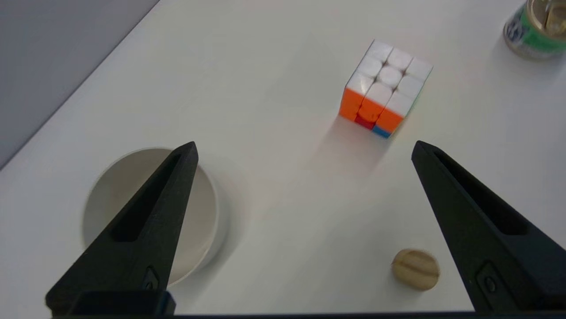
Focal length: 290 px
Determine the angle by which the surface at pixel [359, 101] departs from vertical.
2 degrees

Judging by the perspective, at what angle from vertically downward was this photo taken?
16 degrees

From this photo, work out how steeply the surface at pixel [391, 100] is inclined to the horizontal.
1 degree

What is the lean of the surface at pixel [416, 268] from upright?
73 degrees

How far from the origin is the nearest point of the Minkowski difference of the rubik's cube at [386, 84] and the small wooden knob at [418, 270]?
4 inches

